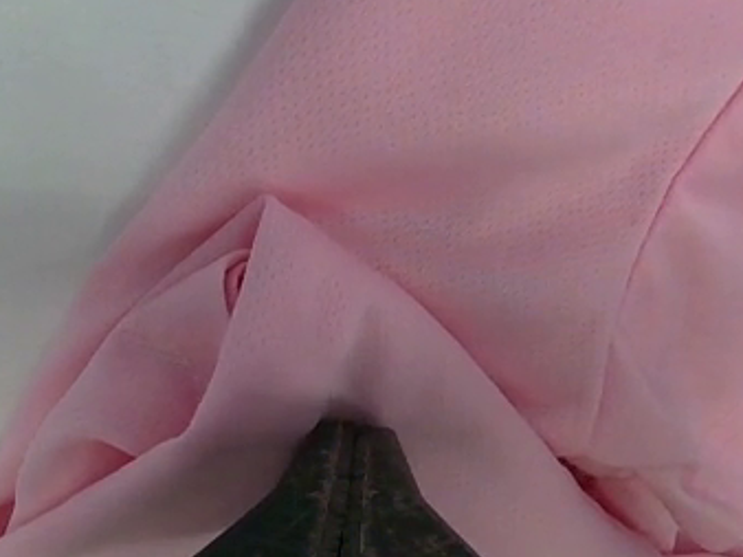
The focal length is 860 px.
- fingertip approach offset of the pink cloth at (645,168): 38 mm
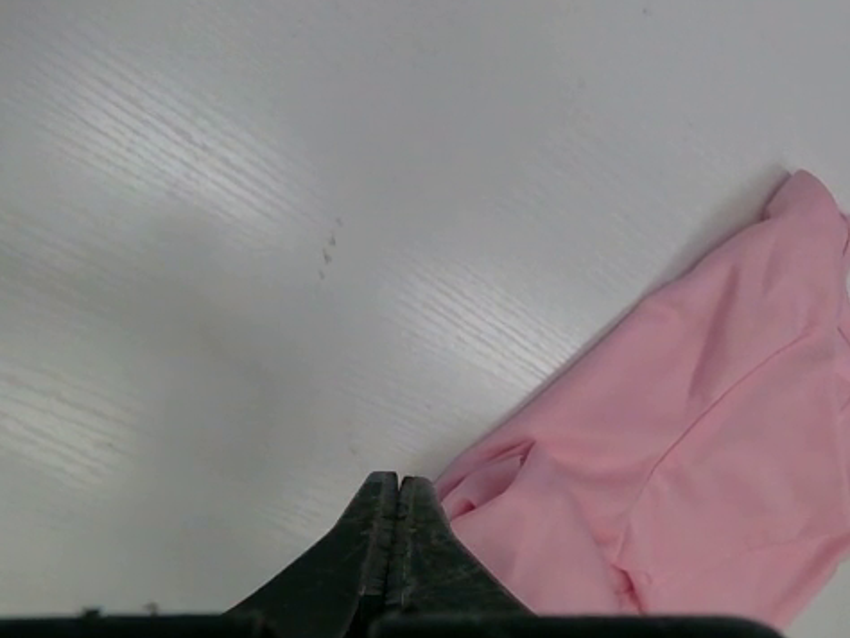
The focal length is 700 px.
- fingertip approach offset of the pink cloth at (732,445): 144 mm
